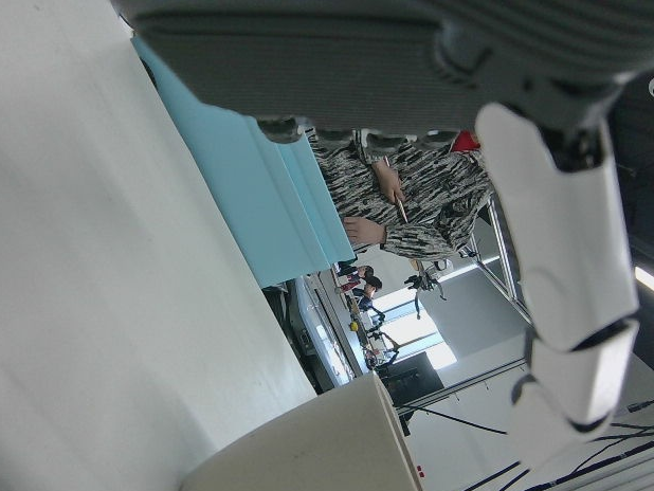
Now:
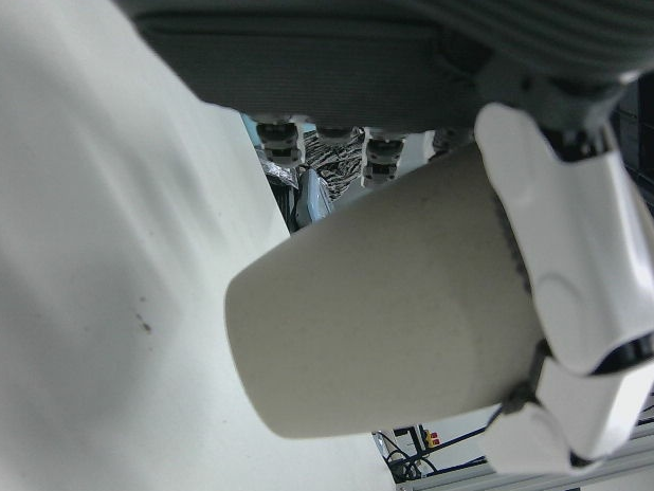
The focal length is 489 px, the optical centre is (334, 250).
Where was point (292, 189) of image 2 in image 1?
[282, 293]
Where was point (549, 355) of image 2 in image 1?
on the gripper
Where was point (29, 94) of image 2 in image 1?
[179, 392]
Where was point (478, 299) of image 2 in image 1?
out of view
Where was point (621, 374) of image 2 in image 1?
on the gripper
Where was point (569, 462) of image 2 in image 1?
on the gripper
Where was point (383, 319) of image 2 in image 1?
out of view
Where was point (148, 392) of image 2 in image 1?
out of view
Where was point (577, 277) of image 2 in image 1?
moved
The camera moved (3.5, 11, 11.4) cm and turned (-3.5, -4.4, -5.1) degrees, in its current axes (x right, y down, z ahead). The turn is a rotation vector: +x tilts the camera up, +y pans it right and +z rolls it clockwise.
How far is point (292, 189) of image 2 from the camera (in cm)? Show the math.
In image 1: (282, 293)
Lens distortion: small
Without the rotation = (282, 293) rotated by (3.5, 4.4, 5.1) degrees = (318, 260)
Parallax in y = 260 - 189 = 71 px
Pixels from centre = 260 - 250 = 10 px
Depth = (focal length * move down - pixels from centre * move ahead) / parallax = (489 * 11 - 10 * 11.4) / 71 = (5379 - 114) / 71 = 5265 / 71 = 74.2 cm
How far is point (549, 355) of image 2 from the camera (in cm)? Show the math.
In image 1: it moves with the camera, so can't triangulate
Estimated depth ~ 8.6 cm
